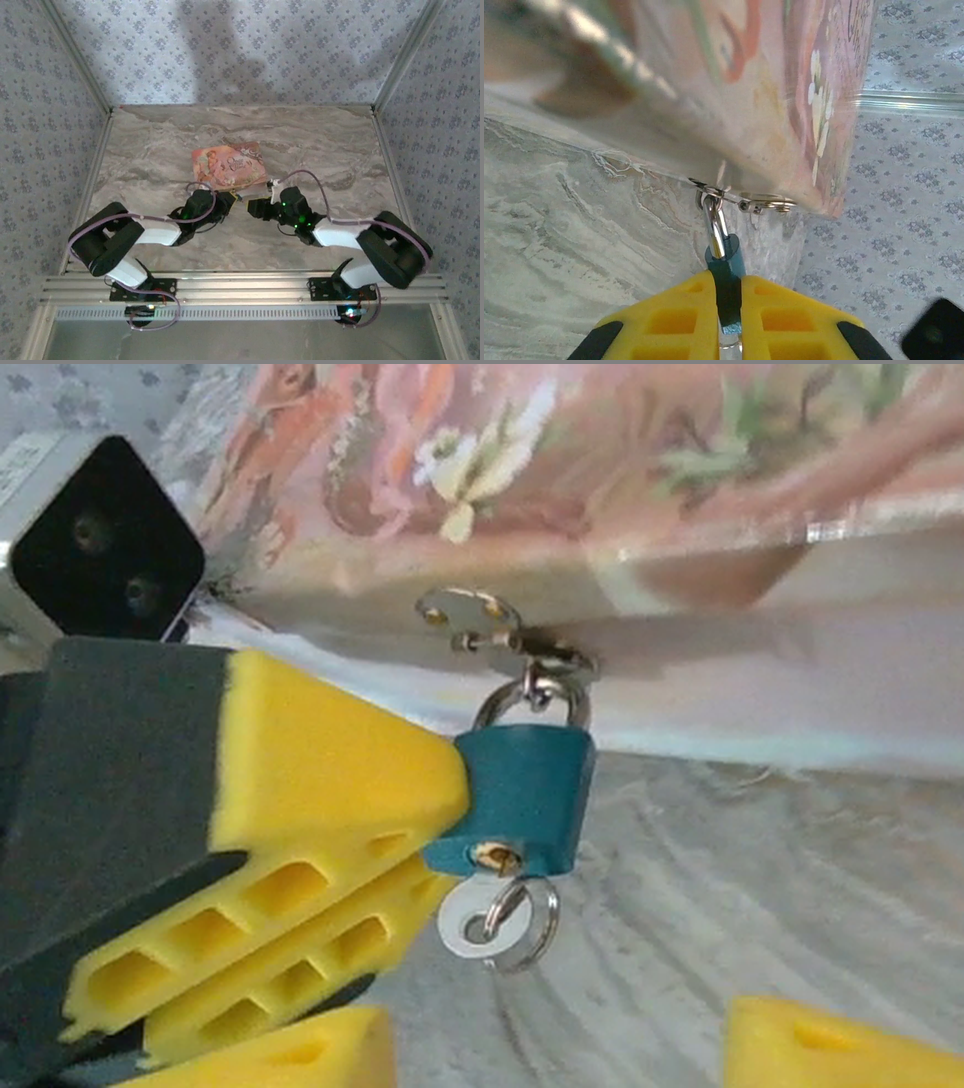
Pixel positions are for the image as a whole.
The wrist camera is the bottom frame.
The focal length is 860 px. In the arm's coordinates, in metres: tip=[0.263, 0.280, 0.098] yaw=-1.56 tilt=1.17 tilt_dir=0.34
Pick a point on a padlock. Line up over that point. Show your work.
Padlock: pixel (526, 801)
Spot straight below the gripper: (559, 1044)
Gap right in the picture ≈ -0.016 m
Gap up in the picture ≈ 0.041 m
Picture right, in the arm's axes = (cos(yaw), sin(yaw)) = (cos(-1.56), sin(-1.56)) = (0.011, -1.000)
Picture up, in the arm's axes = (-sin(yaw), cos(yaw)) = (1.000, 0.011)
Move = gap right × picture right + gap up × picture up = -0.016 × (0.011, -1.000) + 0.041 × (1.000, 0.011) = (0.041, 0.016) m
New position = tip + move = (0.263, 0.280) + (0.041, 0.016) = (0.304, 0.296) m
Length of the move = √(0.041² + 0.016²) = 0.044 m
Lined up before moving (within 0.02 m)? 0.044 ≥ 0.02, so no
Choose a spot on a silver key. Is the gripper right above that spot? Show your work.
Silver key: pixel (474, 917)
Spot straight below the gripper: (559, 1044)
Gap right in the picture ≈ -0.036 m
Gap up in the picture ≈ 0.031 m
Picture right, in the arm's axes = (cos(yaw), sin(yaw)) = (cos(-1.56), sin(-1.56)) = (0.011, -1.000)
Picture up, in the arm's axes = (-sin(yaw), cos(yaw)) = (1.000, 0.011)
Move = gap right × picture right + gap up × picture up = -0.036 × (0.011, -1.000) + 0.031 × (1.000, 0.011) = (0.031, 0.036) m
New position = tip + move = (0.263, 0.280) + (0.031, 0.036) = (0.294, 0.316) m
Length of the move = √(0.031² + 0.036²) = 0.048 m
Lined up (within 0.02 m)? 0.048 ≥ 0.02, so no
